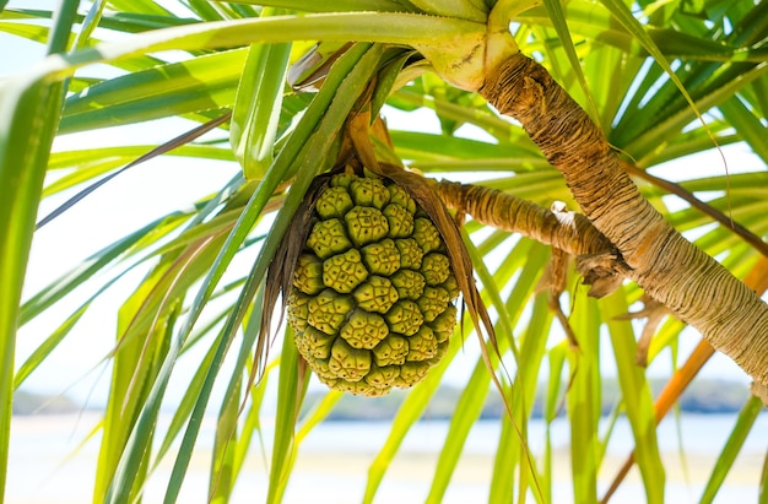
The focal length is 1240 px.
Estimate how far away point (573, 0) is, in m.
1.21
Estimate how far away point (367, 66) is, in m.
1.00
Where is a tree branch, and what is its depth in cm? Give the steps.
Location: (542, 229)
Opposite edges: (432, 180), (626, 271)
Size in the image = √((626 - 432)² + (271 - 180)²) = 214 px
Physical size ≈ 20.0 cm
Distance = focal length · physical size / size in the image = 1240 · 20.0 / 214 = 115.9 cm
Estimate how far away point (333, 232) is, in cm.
99.3
